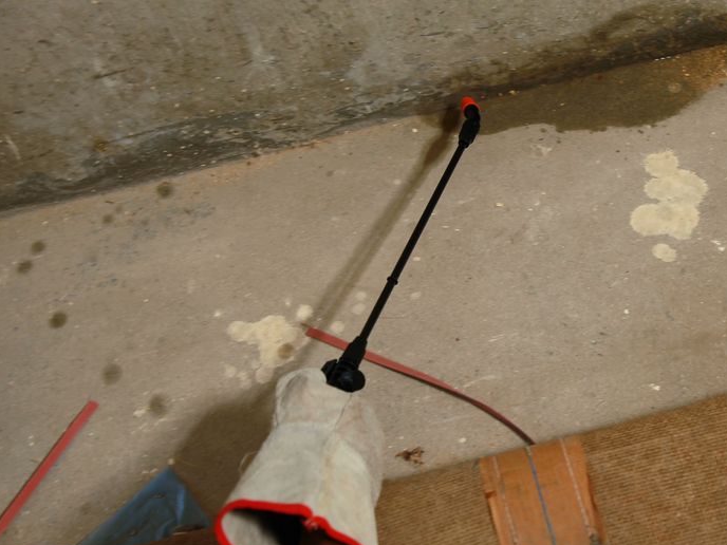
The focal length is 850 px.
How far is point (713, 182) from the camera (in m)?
1.492
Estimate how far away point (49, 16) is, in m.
1.271
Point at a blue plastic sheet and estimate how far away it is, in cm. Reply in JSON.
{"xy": [148, 517], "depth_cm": 132.0}
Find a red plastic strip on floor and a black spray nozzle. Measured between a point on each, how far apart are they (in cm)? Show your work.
Red plastic strip on floor: at (422, 377), depth ~ 137.4 cm
Black spray nozzle: at (357, 345), depth ~ 113.4 cm
Gap across the image ~ 9.7 cm
Depth gap = 137.4 - 113.4 = 24.0 cm
Distance = sqrt(gap across the image**2 + depth gap**2) = sqrt(9.7**2 + 24.0**2) = 25.9 cm
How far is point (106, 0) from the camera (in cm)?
126.9
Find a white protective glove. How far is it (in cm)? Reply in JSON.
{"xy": [305, 481], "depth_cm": 96.4}
